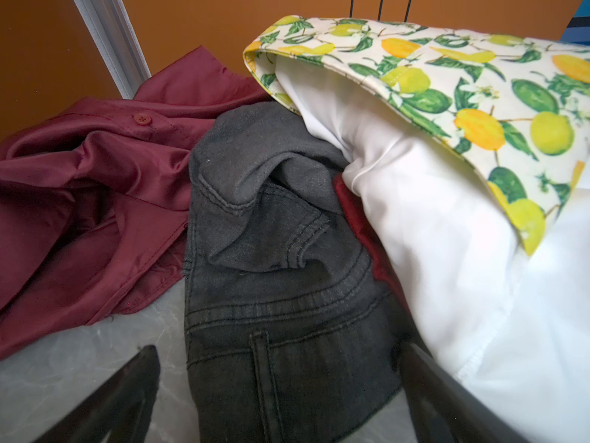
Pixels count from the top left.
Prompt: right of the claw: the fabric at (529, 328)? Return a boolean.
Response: True

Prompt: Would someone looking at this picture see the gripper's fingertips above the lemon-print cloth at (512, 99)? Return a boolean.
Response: False.

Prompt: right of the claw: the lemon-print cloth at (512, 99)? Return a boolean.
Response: True

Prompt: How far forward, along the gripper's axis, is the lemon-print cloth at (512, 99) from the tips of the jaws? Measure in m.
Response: Approximately 0.070 m.

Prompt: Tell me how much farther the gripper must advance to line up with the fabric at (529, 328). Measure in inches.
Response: Approximately 0.5 in.

